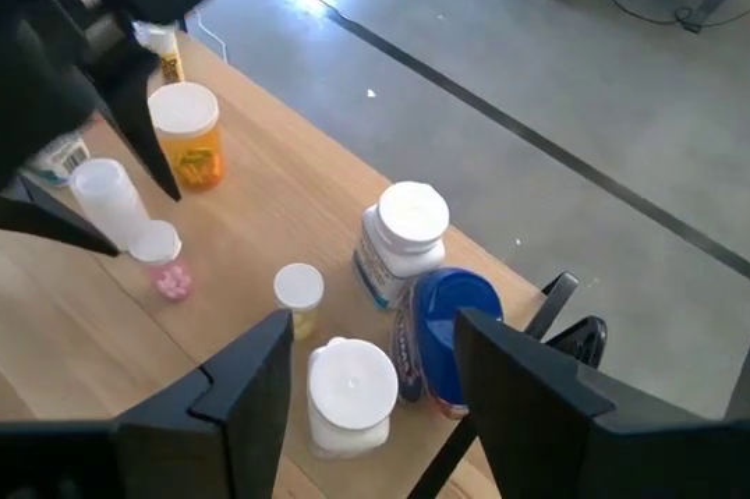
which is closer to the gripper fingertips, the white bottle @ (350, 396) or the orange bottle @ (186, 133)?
The white bottle.
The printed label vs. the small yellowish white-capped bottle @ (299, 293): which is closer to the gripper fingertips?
The small yellowish white-capped bottle.
